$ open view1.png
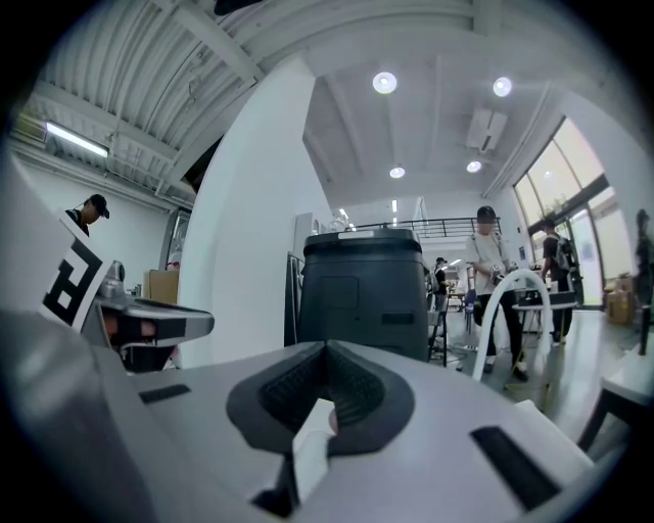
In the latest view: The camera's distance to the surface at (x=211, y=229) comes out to 29.2 cm.
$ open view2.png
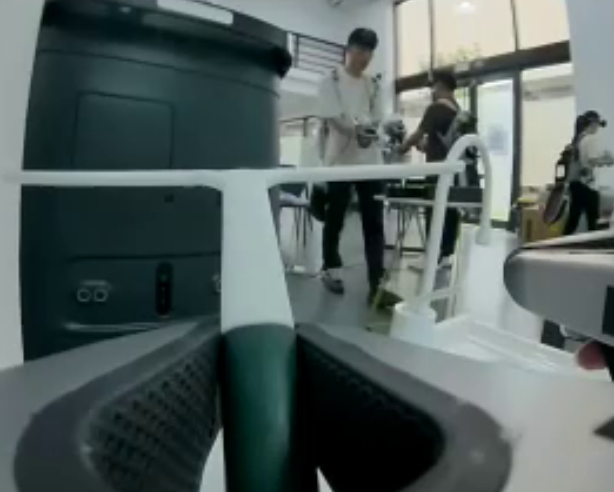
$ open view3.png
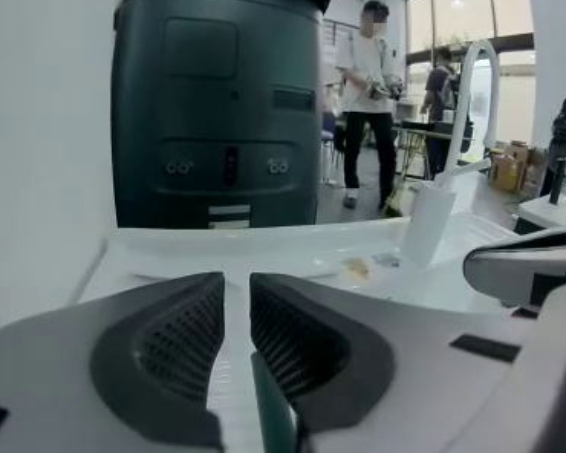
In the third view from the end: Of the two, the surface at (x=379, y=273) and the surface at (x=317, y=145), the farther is the surface at (x=317, y=145).
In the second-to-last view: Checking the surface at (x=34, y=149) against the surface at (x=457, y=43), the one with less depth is the surface at (x=34, y=149).
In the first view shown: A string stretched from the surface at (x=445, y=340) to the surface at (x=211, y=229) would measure 168.0 cm.
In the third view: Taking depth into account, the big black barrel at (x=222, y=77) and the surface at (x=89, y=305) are 45.4 cm apart.
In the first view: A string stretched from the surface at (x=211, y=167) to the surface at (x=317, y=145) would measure 505.4 cm.
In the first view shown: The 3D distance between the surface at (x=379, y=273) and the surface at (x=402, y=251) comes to 12.1 cm.
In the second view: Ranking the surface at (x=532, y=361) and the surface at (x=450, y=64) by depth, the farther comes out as the surface at (x=450, y=64).
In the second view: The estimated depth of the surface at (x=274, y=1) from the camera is 506.0 cm.
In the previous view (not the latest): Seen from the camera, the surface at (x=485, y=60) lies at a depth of 472.8 cm.
